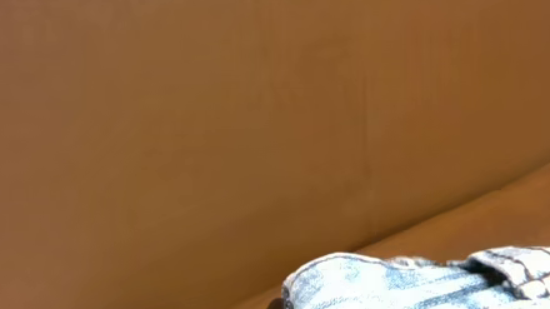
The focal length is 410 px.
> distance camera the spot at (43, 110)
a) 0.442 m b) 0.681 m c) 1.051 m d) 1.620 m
a)
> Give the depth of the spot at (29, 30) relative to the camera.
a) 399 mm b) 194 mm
a)
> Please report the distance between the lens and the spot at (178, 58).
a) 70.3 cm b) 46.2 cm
b)
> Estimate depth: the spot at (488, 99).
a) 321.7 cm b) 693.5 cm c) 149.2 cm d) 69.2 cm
d)
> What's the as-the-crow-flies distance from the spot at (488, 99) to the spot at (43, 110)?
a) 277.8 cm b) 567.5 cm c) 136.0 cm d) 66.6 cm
d)
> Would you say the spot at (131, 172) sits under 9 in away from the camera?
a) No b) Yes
a)
